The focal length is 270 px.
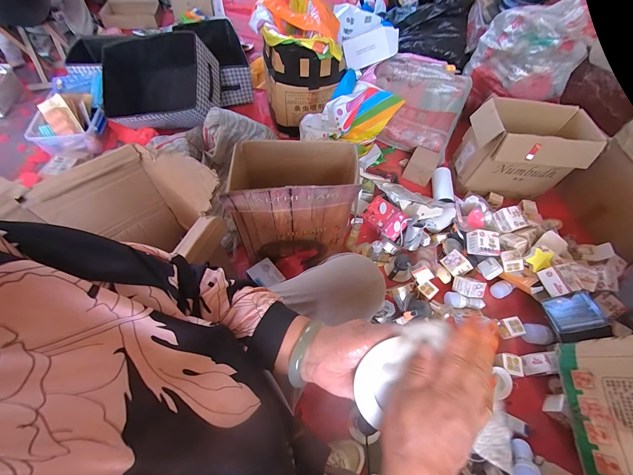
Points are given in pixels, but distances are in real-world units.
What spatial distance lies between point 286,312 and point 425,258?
2.566 feet

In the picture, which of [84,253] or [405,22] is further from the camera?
[405,22]

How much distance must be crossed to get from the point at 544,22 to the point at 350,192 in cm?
115.8

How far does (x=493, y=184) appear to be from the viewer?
3.721ft

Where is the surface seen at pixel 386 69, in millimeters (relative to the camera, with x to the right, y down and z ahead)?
(310, -743, 1210)

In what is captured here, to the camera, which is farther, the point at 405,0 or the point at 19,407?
the point at 405,0

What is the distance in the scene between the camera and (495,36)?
1.206 m

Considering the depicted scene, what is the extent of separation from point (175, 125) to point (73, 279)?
4.077 feet

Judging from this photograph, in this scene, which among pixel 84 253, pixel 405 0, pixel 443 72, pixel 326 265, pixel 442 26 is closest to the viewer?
pixel 84 253

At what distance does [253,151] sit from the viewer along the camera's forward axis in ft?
2.554

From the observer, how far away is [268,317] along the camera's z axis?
312mm

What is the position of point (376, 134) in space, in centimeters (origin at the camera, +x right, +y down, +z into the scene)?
(27.1, -46.6, 124.3)

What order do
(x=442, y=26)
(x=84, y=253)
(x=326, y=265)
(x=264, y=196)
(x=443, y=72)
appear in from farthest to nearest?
(x=442, y=26) → (x=443, y=72) → (x=264, y=196) → (x=326, y=265) → (x=84, y=253)

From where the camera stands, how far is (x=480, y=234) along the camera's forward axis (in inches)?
36.32

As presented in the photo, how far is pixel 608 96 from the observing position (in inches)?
49.49

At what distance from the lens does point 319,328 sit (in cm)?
30.7

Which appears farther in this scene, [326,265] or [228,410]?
[326,265]

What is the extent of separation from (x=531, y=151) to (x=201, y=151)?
1.232 m

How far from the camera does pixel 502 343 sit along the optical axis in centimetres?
89.7

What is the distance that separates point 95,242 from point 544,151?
1264mm

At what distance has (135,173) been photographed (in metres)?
0.659

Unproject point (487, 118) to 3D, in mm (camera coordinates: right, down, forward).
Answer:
(648, -451, 1036)

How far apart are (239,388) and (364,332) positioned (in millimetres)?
128
